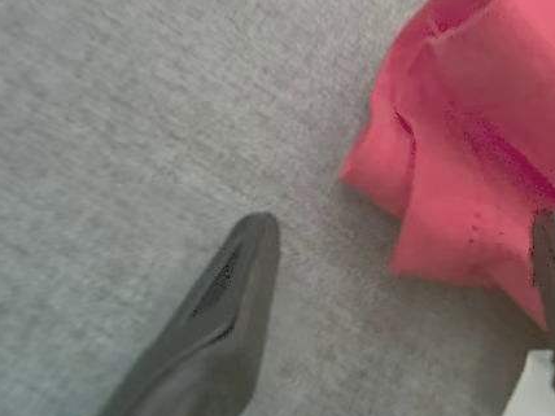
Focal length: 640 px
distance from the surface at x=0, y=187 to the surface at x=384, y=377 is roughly 7 cm
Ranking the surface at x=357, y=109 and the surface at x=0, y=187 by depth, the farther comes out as the surface at x=357, y=109.
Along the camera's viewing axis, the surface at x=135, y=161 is 11 cm out.
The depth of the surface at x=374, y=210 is 13 cm.
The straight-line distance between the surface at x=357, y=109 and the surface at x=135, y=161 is 5 cm.
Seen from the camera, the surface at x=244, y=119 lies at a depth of 12 cm.
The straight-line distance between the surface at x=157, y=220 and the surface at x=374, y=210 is 4 cm.
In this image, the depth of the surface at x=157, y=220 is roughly 11 cm.
